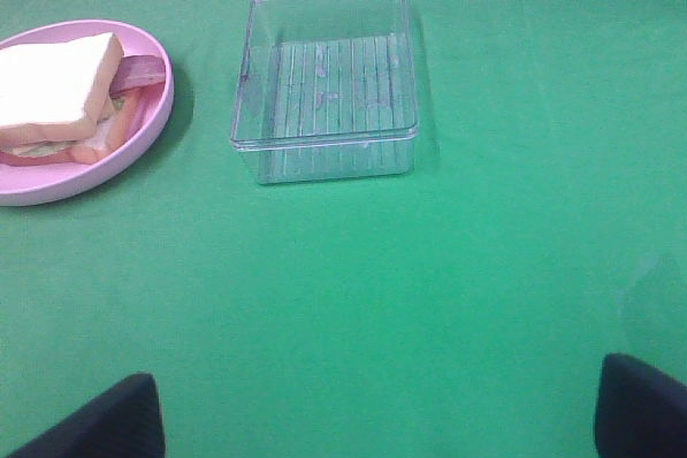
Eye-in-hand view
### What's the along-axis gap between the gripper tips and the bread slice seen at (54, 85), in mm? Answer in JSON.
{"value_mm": 371}

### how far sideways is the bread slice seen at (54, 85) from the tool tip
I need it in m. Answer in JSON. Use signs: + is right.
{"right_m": -0.236}

